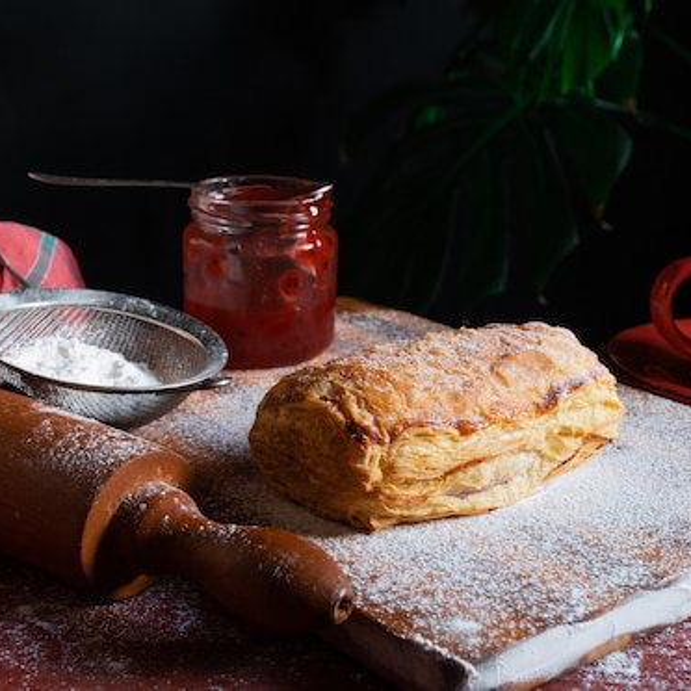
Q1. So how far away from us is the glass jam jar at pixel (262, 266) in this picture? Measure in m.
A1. about 0.95 meters

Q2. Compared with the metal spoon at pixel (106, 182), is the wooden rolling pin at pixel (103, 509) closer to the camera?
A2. yep

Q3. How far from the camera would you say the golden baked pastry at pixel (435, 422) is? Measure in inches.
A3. about 31 inches

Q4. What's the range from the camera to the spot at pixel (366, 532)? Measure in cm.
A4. about 79 centimeters

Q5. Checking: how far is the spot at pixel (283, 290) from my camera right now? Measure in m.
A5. about 0.95 meters

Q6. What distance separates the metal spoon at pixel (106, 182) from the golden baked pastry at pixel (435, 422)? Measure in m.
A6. about 0.23 meters

